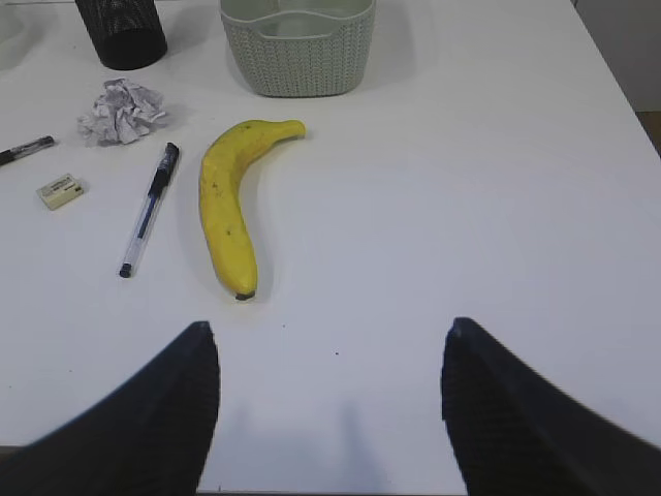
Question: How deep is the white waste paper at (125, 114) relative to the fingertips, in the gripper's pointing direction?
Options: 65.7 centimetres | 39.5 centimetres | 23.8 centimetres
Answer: 39.5 centimetres

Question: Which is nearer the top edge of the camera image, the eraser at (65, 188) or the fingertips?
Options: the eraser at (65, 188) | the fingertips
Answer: the eraser at (65, 188)

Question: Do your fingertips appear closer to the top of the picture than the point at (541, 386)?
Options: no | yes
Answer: yes

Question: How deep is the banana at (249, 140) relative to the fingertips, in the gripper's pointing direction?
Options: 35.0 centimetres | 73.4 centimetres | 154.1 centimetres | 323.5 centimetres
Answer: 35.0 centimetres

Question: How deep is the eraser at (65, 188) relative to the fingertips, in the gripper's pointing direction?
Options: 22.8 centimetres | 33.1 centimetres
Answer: 33.1 centimetres

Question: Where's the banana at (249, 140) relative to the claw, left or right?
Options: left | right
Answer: left

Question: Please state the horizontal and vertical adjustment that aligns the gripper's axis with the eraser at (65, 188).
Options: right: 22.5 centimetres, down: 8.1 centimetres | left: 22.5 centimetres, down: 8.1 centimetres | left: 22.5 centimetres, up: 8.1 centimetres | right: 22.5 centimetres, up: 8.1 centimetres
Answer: left: 22.5 centimetres, down: 8.1 centimetres

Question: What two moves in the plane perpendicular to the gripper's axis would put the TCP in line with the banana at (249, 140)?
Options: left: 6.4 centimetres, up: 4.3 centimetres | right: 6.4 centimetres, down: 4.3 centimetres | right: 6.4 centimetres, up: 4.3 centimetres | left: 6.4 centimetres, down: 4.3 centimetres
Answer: left: 6.4 centimetres, down: 4.3 centimetres

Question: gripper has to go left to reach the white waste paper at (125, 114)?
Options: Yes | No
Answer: Yes

